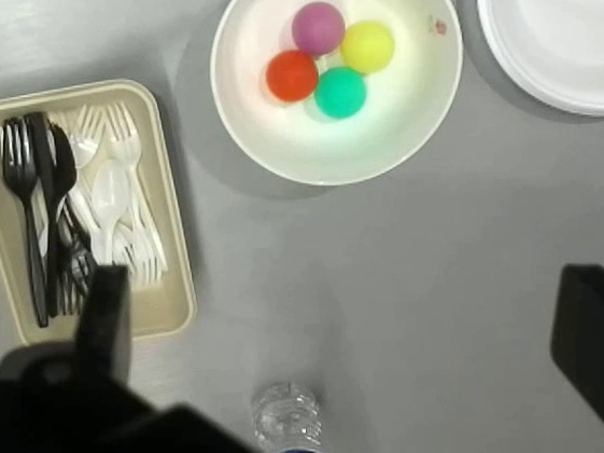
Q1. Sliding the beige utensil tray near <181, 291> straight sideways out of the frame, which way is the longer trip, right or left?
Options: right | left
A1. right

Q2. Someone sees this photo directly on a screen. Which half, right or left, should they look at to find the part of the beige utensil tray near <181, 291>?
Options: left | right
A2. left

